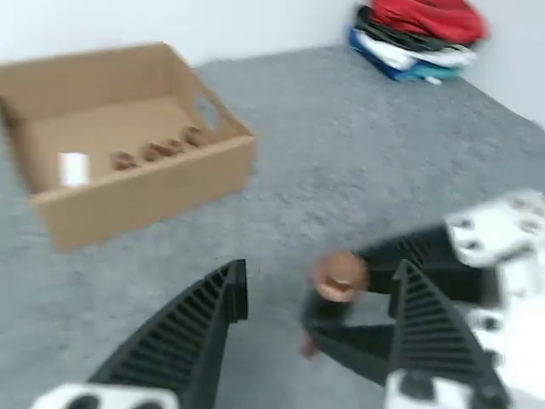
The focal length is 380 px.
measured depth of the bolt near <339, 278>:
0.14 m.
Euclidean the point at <176, 289>–the bolt near <339, 278>:
0.21 m.
camera-to-point at <324, 43> distance:
0.68 m.
measured depth of the point at <238, 89>:
0.53 m.
front-most of the point at <438, 243>, the point at <176, 289>:
The point at <438, 243>.
the point at <535, 215> camera range:
0.13 m.
the point at <433, 355> z-depth:
0.09 m.
the point at <131, 390> range from camera:
0.07 m.
